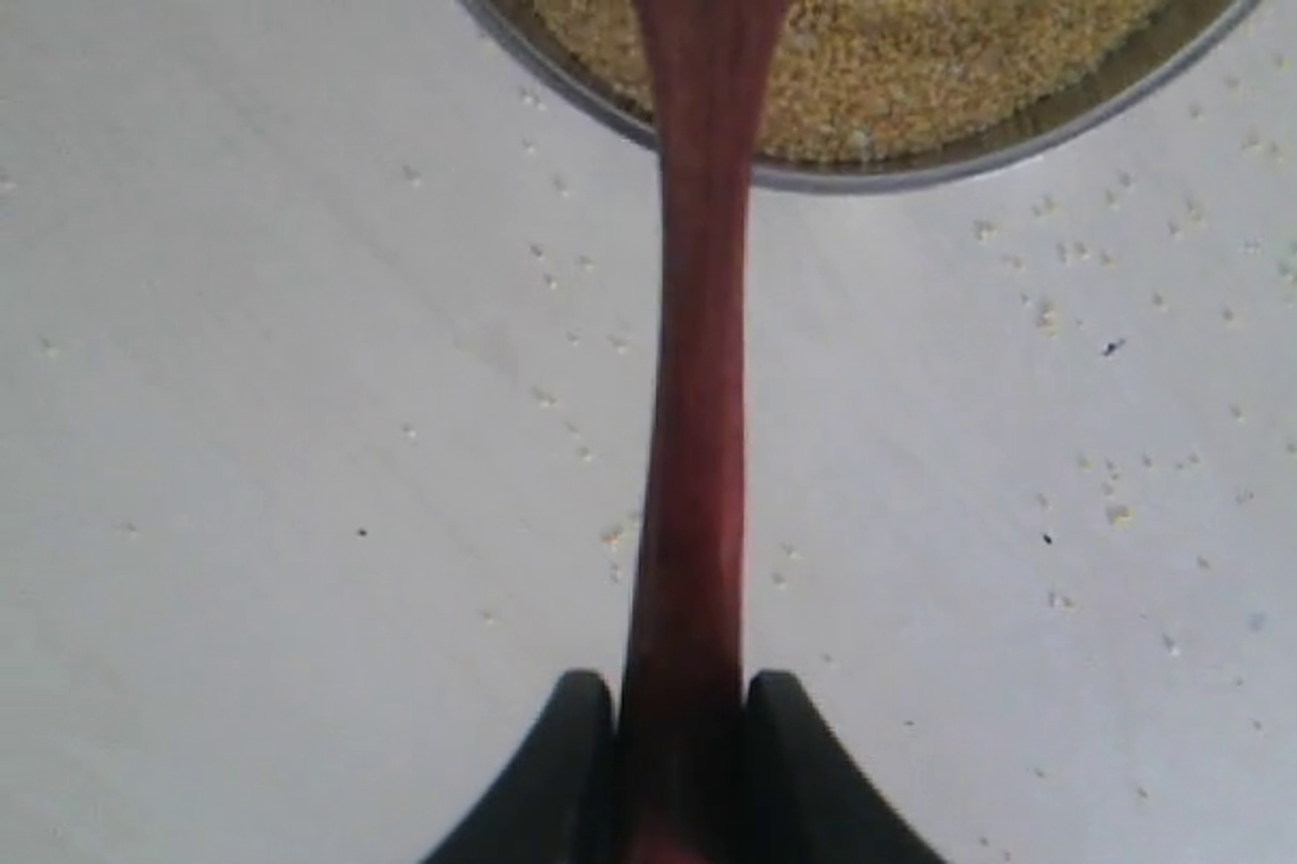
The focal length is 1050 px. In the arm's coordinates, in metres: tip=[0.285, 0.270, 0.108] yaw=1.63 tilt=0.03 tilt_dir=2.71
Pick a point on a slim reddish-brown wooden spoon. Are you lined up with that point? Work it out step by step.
Slim reddish-brown wooden spoon: at (708, 48)
Going straight down, the gripper lands at: (677, 748)
Error right in the picture ≈ 0.000 m
Error up in the picture ≈ 0.074 m
Picture right, in the arm's axes = (cos(yaw), sin(yaw)) = (cos(1.63), sin(1.63)) = (-0.059, 0.998)
Picture up, in the arm's axes = (-sin(yaw), cos(yaw)) = (-0.998, -0.059)
Move = error right · picture right + error up · picture up = 0.000 · (-0.059, 0.998) + 0.074 · (-0.998, -0.059) = (-0.074, -0.004) m
Goal = tip + move = (0.285, 0.270) + (-0.074, -0.004) = (0.211, 0.266) m
Length of the move = √((-0.074)² + (-0.004)²) = 0.074 m
Lined up (within 0.02 m)? 0.074 ≥ 0.02, so no
